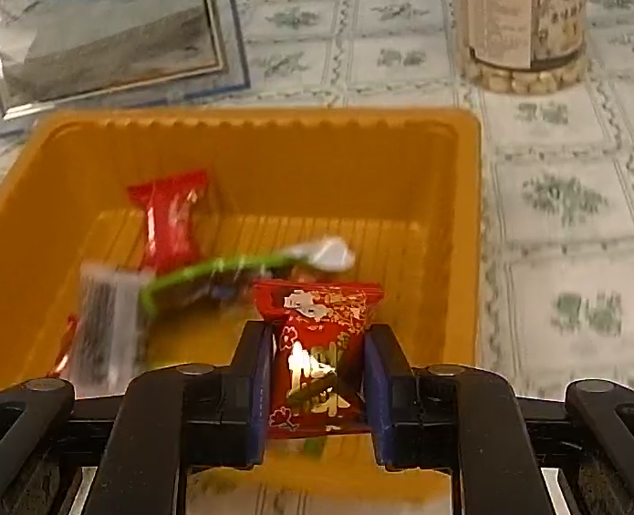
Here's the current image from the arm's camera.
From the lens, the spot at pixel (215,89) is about 19.9 in away.
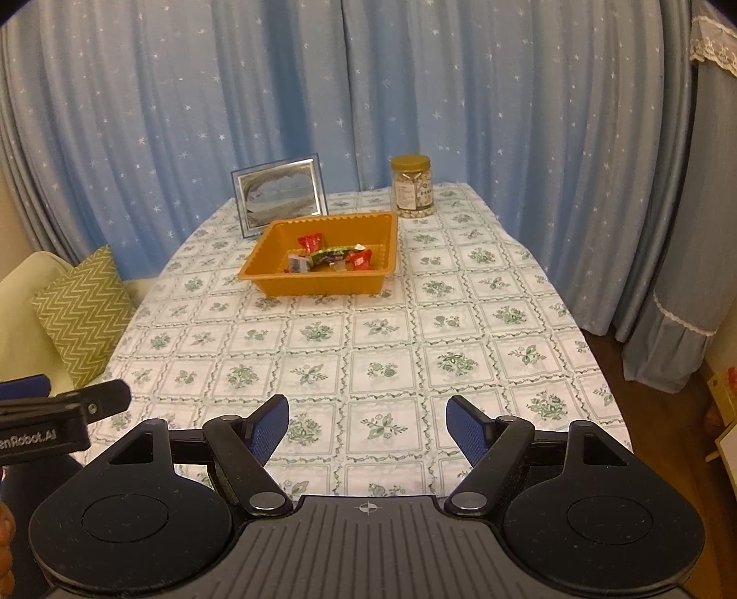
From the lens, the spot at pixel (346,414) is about 16.0 in away.
